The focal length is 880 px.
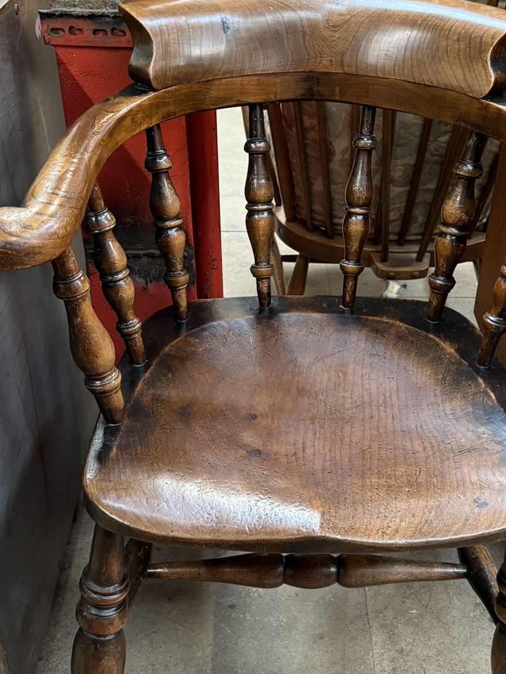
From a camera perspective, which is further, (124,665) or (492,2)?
(492,2)

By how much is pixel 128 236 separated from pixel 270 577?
57 cm

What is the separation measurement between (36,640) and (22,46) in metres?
0.83

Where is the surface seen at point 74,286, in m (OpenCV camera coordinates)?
(-0.17, -0.05, 0.87)

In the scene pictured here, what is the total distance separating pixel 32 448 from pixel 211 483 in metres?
0.42

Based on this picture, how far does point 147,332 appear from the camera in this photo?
3.79 feet

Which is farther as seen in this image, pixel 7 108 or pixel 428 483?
pixel 7 108

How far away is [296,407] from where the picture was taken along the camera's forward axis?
3.37 feet

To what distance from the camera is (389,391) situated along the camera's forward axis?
1.05m

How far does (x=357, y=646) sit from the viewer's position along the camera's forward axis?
52.3 inches

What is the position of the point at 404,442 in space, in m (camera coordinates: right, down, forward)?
(0.17, 0.12, 0.97)

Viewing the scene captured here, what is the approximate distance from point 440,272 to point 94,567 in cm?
57

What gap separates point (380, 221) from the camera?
177 centimetres

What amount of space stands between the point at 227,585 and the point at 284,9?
2.83 ft

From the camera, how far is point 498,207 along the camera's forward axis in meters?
1.43

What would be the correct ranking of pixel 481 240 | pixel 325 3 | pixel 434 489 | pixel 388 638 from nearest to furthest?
1. pixel 434 489
2. pixel 325 3
3. pixel 388 638
4. pixel 481 240

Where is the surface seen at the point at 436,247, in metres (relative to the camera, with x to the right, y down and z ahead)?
(0.24, -0.12, 1.14)

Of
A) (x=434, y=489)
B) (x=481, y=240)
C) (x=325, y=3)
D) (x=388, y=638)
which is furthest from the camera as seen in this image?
(x=481, y=240)

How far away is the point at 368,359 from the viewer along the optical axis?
1109 mm

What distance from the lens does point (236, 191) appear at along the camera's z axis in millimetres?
2758

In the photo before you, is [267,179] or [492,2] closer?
[267,179]

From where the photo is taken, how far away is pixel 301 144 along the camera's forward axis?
5.64 feet

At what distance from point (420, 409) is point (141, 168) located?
1.81ft
